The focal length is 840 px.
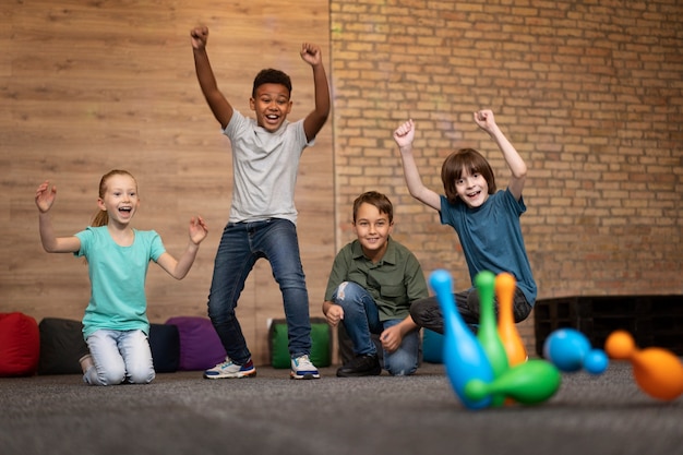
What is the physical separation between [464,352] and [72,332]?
3873 millimetres

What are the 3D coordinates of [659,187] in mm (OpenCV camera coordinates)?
(2600, -330, 6832)

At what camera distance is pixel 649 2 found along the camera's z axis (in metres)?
6.93

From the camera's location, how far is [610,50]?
6.81 meters

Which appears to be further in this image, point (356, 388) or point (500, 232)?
point (500, 232)

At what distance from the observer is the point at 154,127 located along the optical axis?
5906mm

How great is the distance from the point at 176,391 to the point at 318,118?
4.69 ft

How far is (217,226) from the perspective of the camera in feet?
19.5

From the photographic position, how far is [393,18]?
6352mm

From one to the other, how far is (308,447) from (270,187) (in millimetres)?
2397

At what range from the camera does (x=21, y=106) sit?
18.8 feet

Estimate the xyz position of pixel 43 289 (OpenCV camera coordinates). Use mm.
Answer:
(-2010, 419, 5629)

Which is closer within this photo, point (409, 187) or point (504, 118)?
point (409, 187)

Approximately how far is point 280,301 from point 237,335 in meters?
2.39

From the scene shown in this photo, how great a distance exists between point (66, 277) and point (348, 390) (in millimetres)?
3682

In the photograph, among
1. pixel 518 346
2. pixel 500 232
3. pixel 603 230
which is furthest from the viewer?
pixel 603 230

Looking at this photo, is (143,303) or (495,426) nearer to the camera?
(495,426)

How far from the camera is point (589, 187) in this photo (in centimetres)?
666

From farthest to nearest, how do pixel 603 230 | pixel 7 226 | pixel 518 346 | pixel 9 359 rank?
pixel 603 230 > pixel 7 226 > pixel 9 359 > pixel 518 346

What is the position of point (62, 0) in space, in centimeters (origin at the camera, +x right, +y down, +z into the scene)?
(-195, -159, 584)

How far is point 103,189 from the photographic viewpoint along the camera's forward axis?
12.3ft

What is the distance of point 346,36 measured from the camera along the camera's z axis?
20.5ft

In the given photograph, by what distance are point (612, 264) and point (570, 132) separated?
3.62 feet
